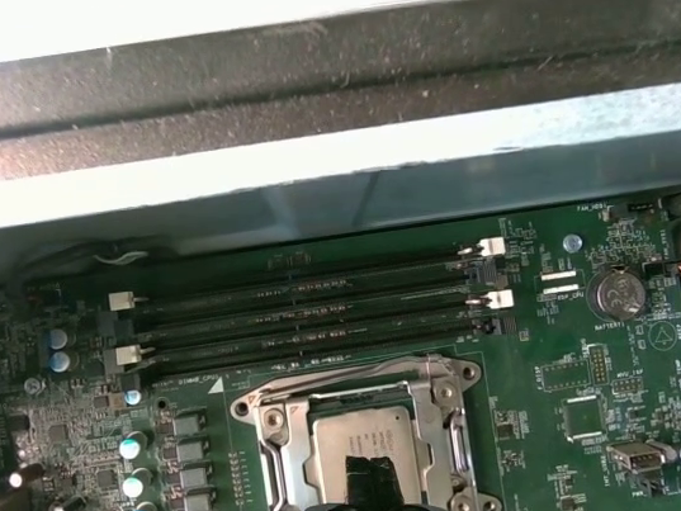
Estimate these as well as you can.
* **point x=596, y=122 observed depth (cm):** 6.1
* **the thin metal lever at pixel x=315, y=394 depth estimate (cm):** 19.9
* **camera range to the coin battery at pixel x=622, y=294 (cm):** 20.4
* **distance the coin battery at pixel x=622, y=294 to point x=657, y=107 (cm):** 16.6
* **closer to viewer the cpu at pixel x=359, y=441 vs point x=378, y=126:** point x=378, y=126
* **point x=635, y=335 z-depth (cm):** 20.9
